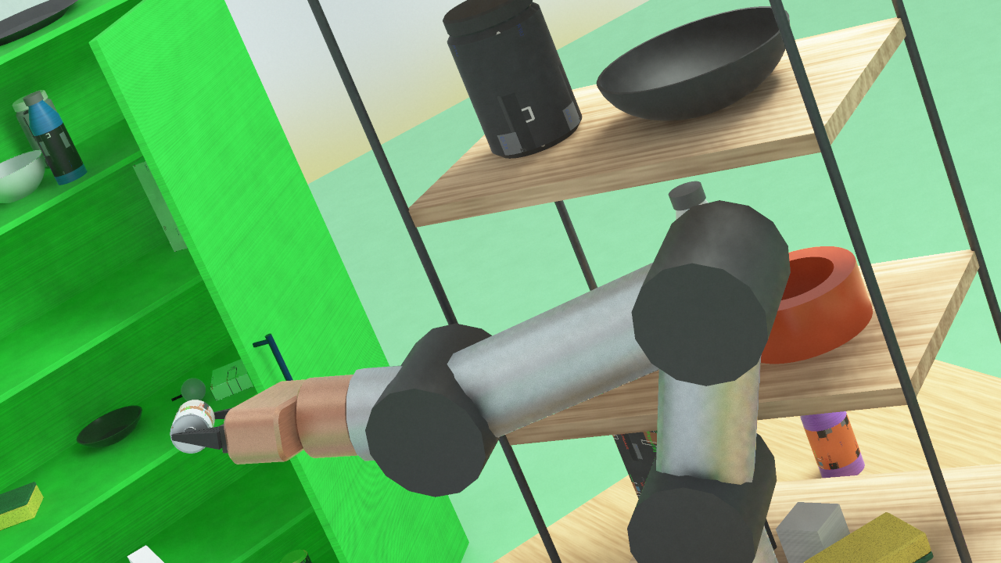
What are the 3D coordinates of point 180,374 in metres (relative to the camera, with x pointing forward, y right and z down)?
(3.391, -0.588, 0.172)

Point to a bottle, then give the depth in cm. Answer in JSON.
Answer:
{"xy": [834, 444], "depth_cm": 175.6}

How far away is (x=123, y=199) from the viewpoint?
330.0 centimetres

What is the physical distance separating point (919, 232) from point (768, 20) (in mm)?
2523

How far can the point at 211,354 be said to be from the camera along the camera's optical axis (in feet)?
11.24

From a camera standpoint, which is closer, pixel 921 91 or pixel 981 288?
pixel 921 91

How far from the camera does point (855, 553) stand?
1573 mm

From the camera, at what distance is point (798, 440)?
6.154 ft

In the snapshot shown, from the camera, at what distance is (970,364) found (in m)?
3.33

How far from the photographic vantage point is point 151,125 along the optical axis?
107.73 inches

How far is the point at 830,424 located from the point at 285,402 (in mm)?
560

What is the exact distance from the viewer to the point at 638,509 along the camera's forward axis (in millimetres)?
1383

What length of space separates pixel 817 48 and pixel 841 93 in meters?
0.13

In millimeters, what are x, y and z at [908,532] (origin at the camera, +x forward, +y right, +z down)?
(1570, 347, 214)

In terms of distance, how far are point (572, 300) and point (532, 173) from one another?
0.15 metres

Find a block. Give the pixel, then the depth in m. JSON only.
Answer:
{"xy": [811, 529], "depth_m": 1.602}

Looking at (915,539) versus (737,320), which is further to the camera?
(915,539)

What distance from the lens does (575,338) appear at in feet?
4.47

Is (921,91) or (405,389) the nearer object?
(405,389)
